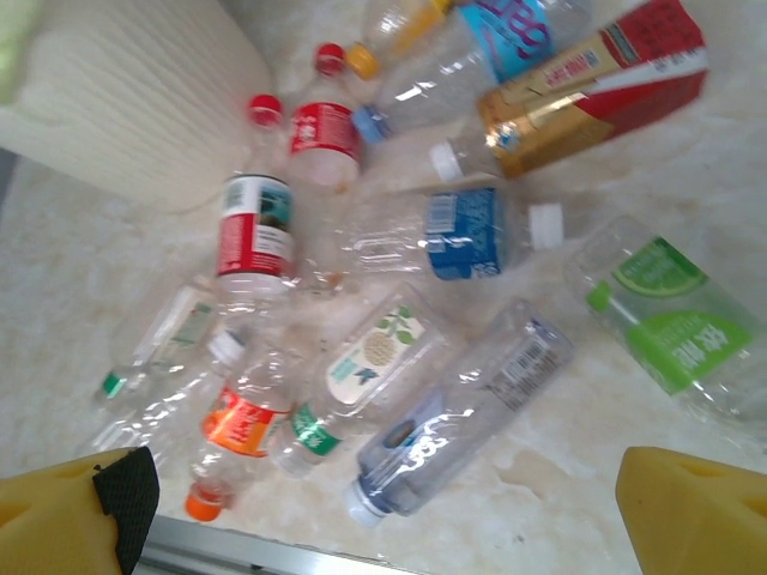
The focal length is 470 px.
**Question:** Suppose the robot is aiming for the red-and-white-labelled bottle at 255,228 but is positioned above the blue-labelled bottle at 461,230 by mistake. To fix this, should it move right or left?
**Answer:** Left

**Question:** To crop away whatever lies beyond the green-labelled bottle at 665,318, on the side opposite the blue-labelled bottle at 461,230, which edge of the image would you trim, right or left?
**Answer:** Right

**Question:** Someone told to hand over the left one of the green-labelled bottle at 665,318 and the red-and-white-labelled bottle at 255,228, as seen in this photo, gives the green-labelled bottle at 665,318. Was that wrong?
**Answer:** Yes

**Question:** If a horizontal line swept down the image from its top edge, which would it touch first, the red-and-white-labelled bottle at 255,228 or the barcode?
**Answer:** The red-and-white-labelled bottle

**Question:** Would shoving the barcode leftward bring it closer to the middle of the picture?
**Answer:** Yes

